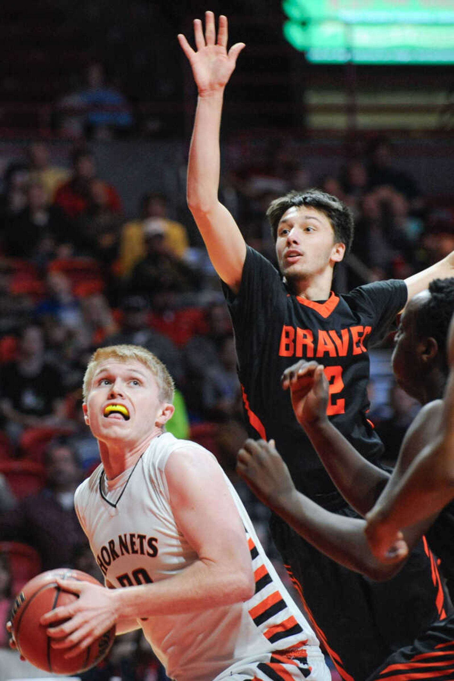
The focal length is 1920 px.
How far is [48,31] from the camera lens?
2811 cm

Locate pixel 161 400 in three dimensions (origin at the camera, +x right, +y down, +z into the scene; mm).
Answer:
(-254, 231, 7406)

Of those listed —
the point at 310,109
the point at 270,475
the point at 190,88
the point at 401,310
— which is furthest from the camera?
the point at 310,109

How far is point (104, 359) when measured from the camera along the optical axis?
24.4ft

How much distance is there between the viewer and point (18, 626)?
21.0ft

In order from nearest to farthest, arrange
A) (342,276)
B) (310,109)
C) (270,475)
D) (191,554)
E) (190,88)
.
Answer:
(270,475) → (191,554) → (342,276) → (190,88) → (310,109)

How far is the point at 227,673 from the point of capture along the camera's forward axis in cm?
667

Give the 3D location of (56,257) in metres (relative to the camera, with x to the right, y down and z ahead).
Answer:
(-1.86, -0.91, 20.98)

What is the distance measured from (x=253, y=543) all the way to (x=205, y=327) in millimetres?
12758

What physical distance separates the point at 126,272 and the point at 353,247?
2933 millimetres

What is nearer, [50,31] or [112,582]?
[112,582]

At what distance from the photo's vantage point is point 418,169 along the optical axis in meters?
27.1

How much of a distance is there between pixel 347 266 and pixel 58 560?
749cm

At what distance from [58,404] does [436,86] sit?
50.9 ft

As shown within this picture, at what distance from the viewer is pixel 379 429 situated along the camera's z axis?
646 inches

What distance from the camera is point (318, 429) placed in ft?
19.4

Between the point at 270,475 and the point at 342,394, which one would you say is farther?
the point at 342,394

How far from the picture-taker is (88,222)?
21.3 m

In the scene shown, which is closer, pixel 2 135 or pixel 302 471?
pixel 302 471

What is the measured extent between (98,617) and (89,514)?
1.42 meters

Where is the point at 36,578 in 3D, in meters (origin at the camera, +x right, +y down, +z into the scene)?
(-0.64, 0.80, 6.41)

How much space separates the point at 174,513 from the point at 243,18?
20136 millimetres

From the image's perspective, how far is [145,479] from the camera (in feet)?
23.0
